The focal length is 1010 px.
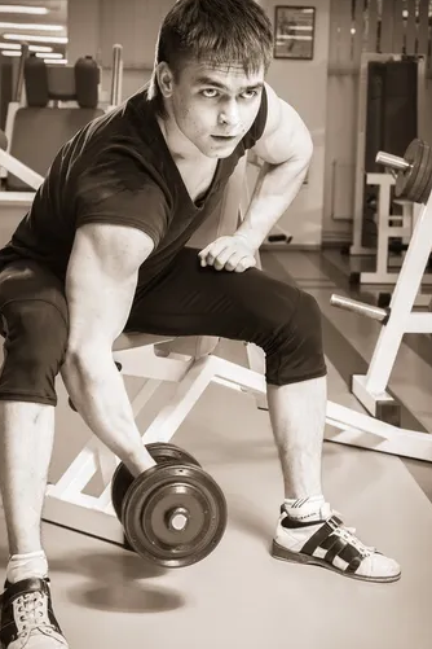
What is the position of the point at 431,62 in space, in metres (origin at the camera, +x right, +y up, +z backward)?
(1.71, 2.07, -8.02)

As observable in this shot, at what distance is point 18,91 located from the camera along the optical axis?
20.1 ft

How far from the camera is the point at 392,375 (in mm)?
3892

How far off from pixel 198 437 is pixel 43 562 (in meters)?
1.29

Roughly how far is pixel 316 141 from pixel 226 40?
617cm

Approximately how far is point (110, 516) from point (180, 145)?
0.89 meters

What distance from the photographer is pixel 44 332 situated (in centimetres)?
170

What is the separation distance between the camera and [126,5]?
25.6 ft

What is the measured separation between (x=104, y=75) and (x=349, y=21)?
1.98 m

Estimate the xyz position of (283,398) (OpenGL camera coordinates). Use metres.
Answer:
(0.13, -0.15, -2.01)

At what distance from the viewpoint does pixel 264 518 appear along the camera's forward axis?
7.71ft

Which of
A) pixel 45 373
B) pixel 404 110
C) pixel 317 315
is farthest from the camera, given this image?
pixel 404 110

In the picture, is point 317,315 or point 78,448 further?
point 78,448

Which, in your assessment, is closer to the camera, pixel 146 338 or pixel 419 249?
pixel 146 338

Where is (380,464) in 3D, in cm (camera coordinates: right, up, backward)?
(45, -38, -275)

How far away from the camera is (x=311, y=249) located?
797 cm

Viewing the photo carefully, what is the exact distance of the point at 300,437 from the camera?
201 centimetres

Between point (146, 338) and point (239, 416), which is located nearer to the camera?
point (146, 338)

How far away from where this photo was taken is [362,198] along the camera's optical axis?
7396 millimetres

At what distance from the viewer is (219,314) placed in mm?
2004

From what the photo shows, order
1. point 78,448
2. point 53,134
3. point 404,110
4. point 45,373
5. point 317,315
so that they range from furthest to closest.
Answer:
1. point 404,110
2. point 53,134
3. point 78,448
4. point 317,315
5. point 45,373

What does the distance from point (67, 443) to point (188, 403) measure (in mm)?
759

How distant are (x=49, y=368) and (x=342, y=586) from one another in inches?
29.3
